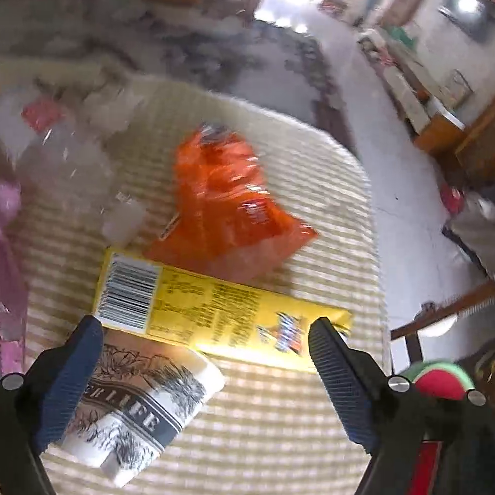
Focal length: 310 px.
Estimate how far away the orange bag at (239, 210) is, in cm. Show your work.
Physical size ≈ 9.7 cm
Opposite edges: (176, 190), (316, 236)
Apparent size = √((316 − 176)² + (236 − 190)²) = 147 px
Depth = focal length × physical size / apparent size = 310 × 9.7 / 147 = 20.5 cm
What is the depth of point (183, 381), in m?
0.14
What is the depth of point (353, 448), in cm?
16.7
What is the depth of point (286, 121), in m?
0.32
